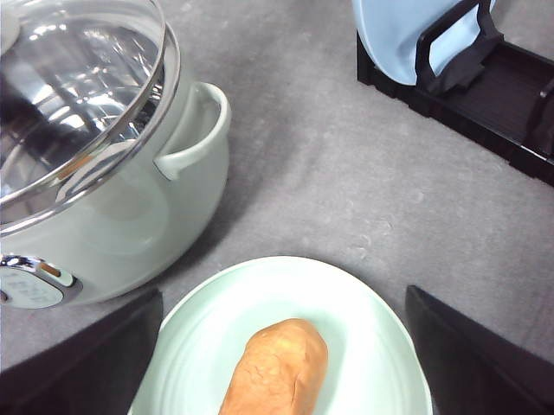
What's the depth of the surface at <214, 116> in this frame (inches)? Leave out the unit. 11.4
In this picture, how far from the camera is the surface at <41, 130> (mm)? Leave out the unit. 392
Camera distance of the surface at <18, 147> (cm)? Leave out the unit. 38.7
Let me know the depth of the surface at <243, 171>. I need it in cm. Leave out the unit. 39.2
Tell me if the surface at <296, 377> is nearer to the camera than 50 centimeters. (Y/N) Y.
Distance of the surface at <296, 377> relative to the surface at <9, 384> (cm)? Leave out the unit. 18.7
